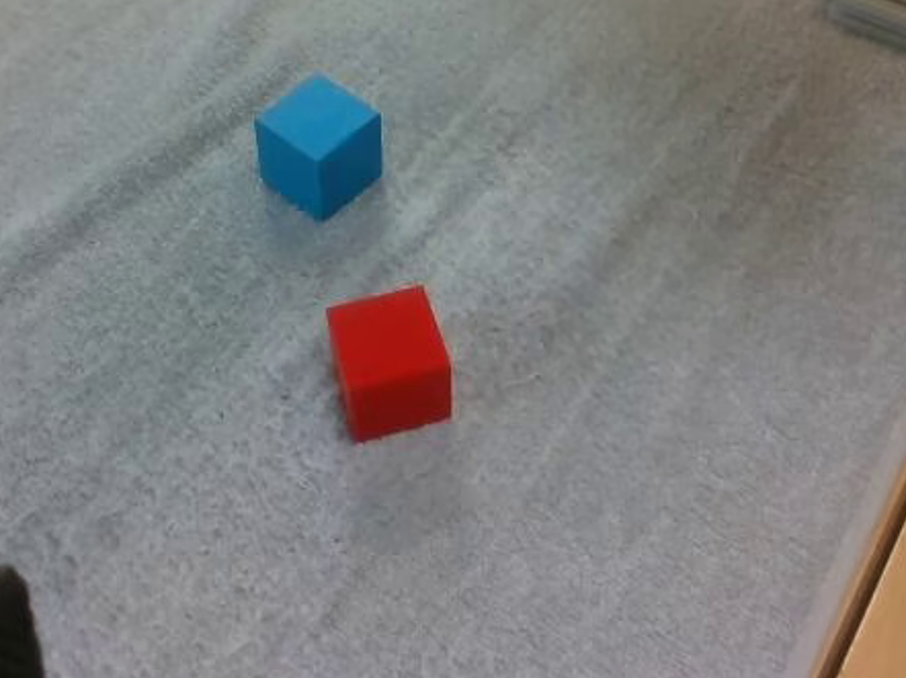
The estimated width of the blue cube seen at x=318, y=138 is 5 cm.
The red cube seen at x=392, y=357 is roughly 4 cm across.
